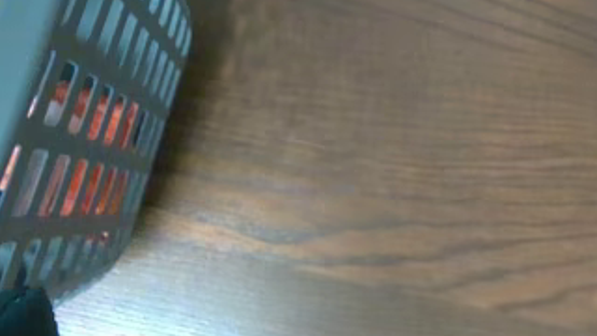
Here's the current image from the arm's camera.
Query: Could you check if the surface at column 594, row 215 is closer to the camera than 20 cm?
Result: no
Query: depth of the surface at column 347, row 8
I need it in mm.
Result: 454 mm
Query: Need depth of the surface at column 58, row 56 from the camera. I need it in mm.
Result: 231 mm
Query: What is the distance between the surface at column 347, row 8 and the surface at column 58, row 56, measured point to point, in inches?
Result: 11 in
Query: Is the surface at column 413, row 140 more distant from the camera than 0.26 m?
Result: yes
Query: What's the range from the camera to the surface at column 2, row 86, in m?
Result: 0.18 m
